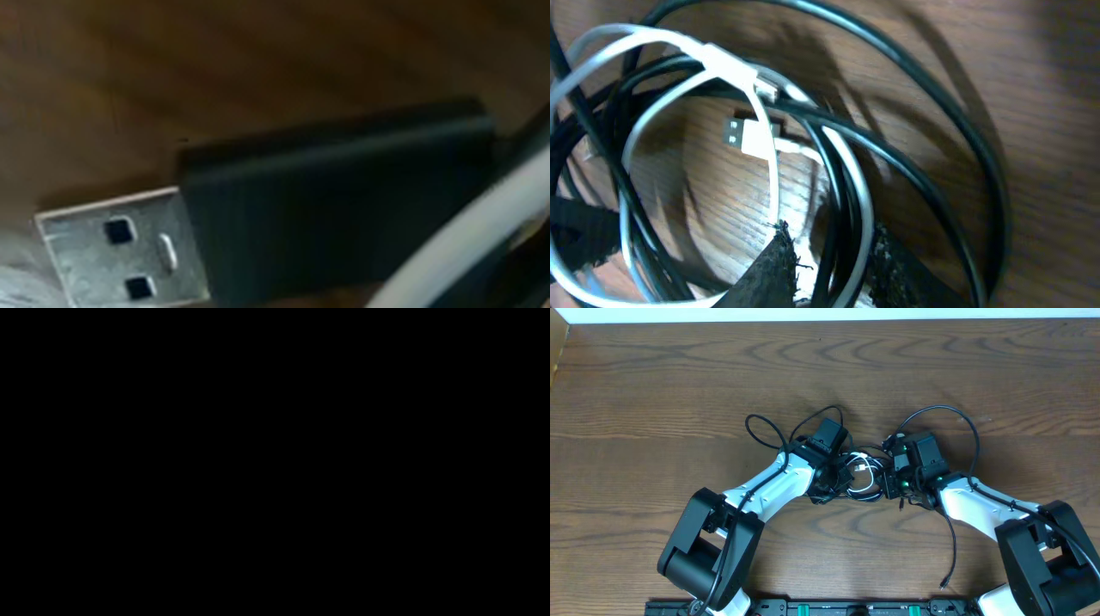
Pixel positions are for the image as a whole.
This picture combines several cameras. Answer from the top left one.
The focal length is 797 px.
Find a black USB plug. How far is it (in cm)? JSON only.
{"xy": [224, 248], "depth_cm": 8.1}
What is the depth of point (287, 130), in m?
0.08
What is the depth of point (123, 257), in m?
0.08
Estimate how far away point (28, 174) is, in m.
0.08
